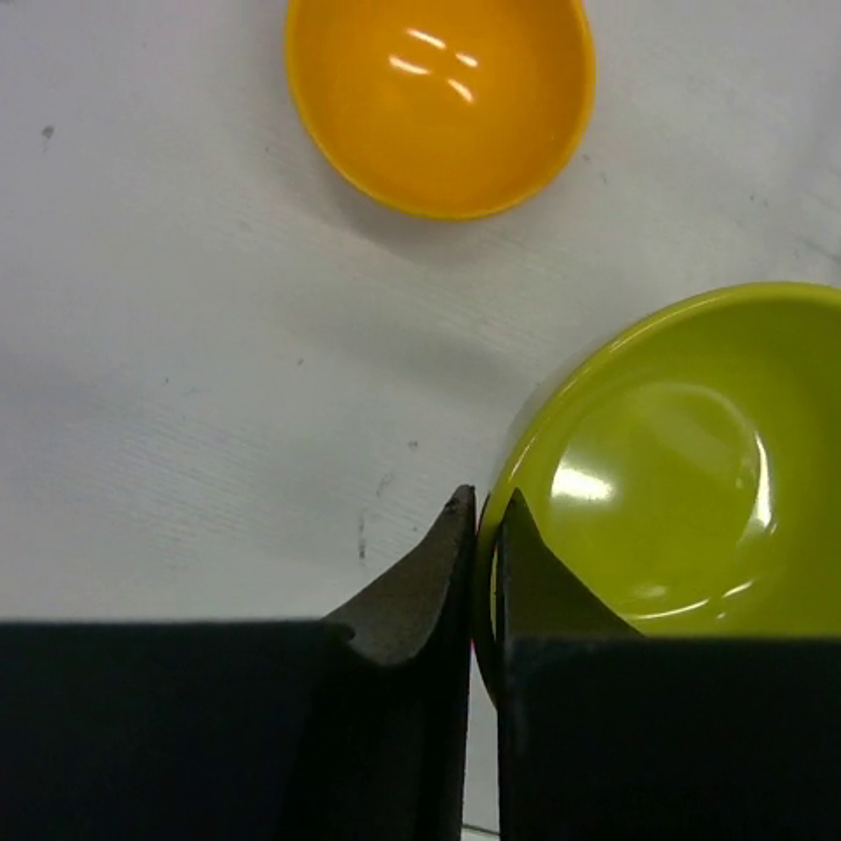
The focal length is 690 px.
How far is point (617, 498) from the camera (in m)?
0.178
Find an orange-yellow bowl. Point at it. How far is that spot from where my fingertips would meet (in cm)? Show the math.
Where the fingertips would meet: pixel (484, 538), depth: about 14.8 cm
Orange-yellow bowl: pixel (447, 106), depth: about 27.7 cm
Ahead = object depth - fingertip depth = 27.7 - 14.8 = 12.9 cm
Right of the fingertips: about -2.2 cm
Down from the fingertips: about -15.5 cm
Straight-line distance = sqrt(ahead^2 + right^2 + down^2) = sqrt(12.9^2 + (-2.2)^2 + (-15.5)^2) = 20.3 cm
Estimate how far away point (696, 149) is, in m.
0.325
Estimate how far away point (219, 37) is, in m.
0.276
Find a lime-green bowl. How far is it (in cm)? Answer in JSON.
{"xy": [754, 468], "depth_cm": 18.2}
